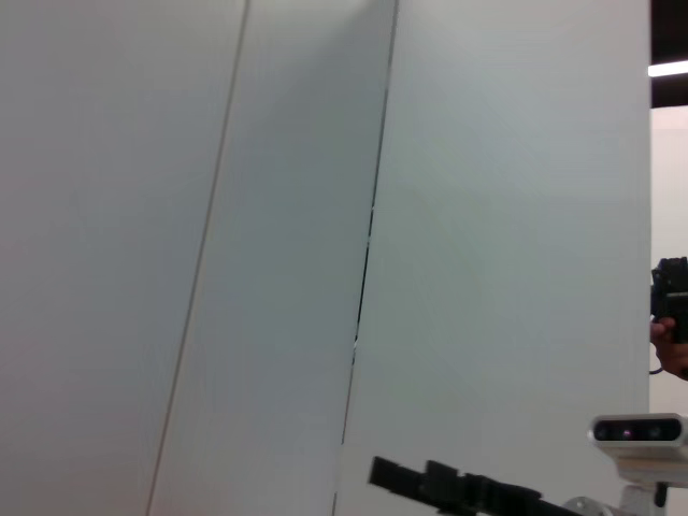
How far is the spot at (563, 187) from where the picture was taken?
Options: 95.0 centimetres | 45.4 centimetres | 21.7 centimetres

95.0 centimetres

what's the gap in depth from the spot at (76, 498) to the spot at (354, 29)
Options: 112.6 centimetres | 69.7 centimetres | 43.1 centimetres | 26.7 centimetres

43.1 centimetres

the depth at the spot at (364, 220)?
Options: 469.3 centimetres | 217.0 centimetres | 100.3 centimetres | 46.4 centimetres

100.3 centimetres

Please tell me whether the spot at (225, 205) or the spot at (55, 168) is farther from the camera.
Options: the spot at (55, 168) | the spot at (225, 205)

the spot at (225, 205)

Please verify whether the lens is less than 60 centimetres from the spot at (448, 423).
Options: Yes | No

No

